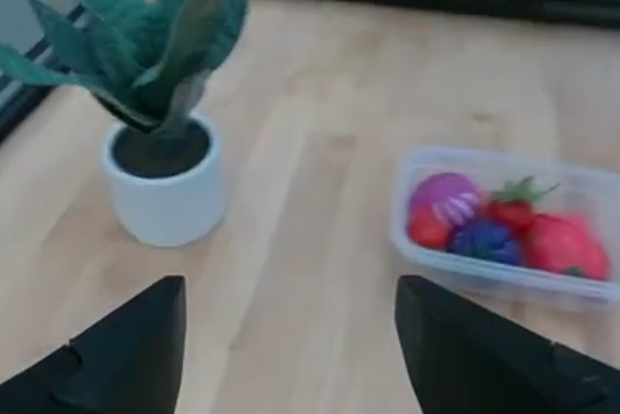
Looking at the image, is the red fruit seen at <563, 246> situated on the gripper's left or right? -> right
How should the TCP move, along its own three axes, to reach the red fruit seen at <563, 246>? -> 21.3 cm to the right, then 9.6 cm down, then 24.9 cm forward
